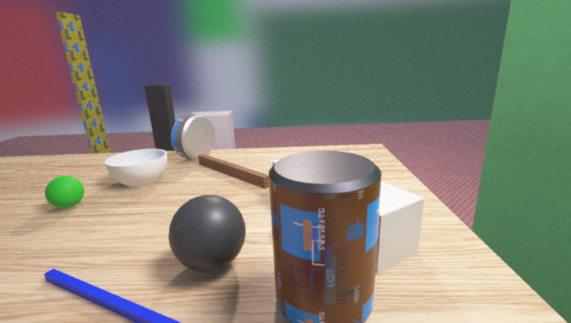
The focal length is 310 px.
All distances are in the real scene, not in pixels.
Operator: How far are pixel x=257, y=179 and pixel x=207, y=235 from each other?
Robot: 212 mm
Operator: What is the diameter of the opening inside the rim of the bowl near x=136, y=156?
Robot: 84 mm
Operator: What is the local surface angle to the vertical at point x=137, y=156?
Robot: 10°
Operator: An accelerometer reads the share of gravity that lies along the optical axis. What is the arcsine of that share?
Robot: 18°
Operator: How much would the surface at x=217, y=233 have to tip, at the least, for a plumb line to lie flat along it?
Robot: 26°
